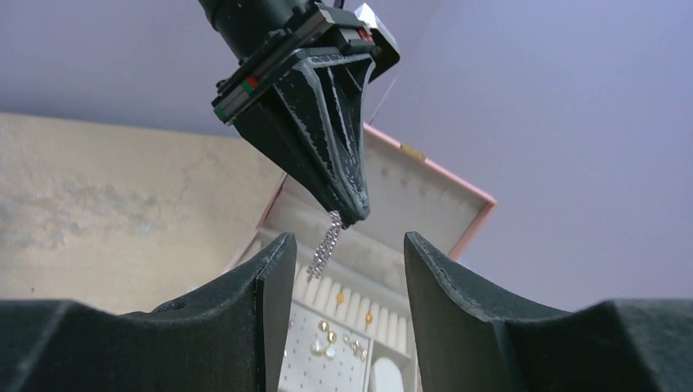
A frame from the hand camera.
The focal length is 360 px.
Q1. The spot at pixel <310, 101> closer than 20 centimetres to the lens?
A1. Yep.

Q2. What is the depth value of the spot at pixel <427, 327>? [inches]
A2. It's roughly 3.9 inches from the lens.

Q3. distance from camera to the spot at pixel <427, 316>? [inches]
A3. It's about 3.9 inches away.

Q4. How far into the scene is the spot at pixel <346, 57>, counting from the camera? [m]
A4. Looks like 0.202 metres.

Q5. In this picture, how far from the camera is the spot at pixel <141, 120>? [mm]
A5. Estimated at 616 millimetres.

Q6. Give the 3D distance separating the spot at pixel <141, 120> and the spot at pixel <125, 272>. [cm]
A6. 33.6 centimetres or so.

